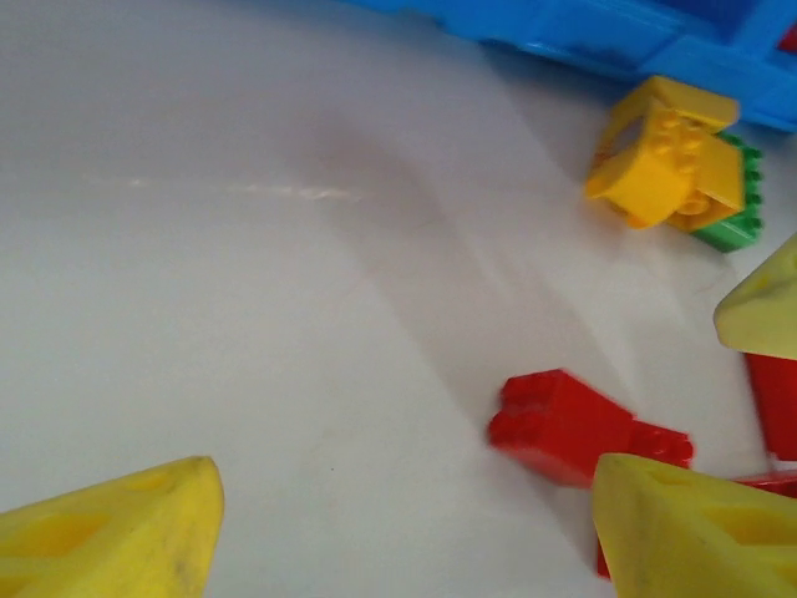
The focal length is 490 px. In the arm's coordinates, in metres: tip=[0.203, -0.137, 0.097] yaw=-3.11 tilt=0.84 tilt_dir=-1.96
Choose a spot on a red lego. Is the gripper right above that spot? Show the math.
Red lego: pixel (554, 424)
Spot straight below the gripper: (307, 469)
Offset right in the image ≈ 0.080 m
Offset up in the image ≈ 0.014 m
Image right, in the arm's axes = (cos(yaw), sin(yaw)) = (cos(-3.11), sin(-3.11)) = (-1.000, -0.032)
Image up, in the arm's axes = (-sin(yaw), cos(yaw)) = (0.032, -1.000)
Move = offset right · image right + offset up · image up = 0.080 · (-1.000, -0.032) + 0.014 · (0.032, -1.000) = (-0.080, -0.017) m
Target = tip + move = (0.203, -0.137) + (-0.080, -0.017) = (0.123, -0.154) m
Length of the move = √((-0.080)² + (-0.017)²) = 0.082 m
Lined up (within 0.02 m)? 0.082 ≥ 0.02, so no
